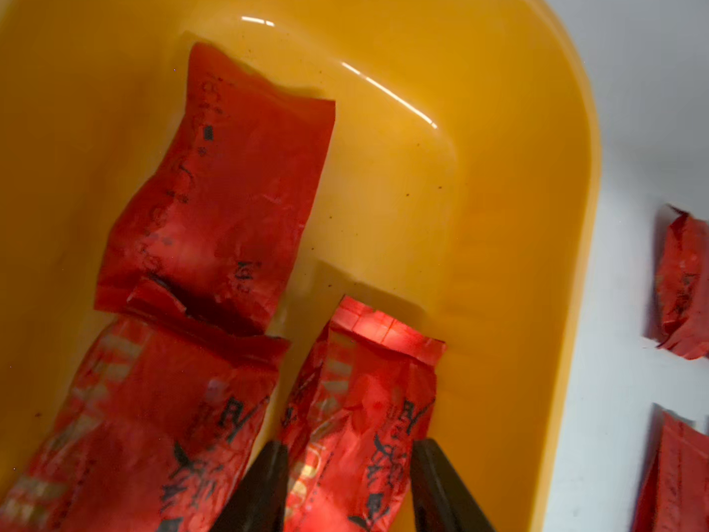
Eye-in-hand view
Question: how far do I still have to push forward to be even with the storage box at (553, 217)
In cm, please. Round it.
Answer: That'd be 6 cm.

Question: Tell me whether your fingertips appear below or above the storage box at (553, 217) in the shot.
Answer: The fingertips appear below the storage box at (553, 217) in the shot.

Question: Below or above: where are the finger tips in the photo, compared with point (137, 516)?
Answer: In the photo, the finger tips are above point (137, 516).

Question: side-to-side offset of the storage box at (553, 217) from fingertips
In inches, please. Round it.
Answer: Should be 3 in right.

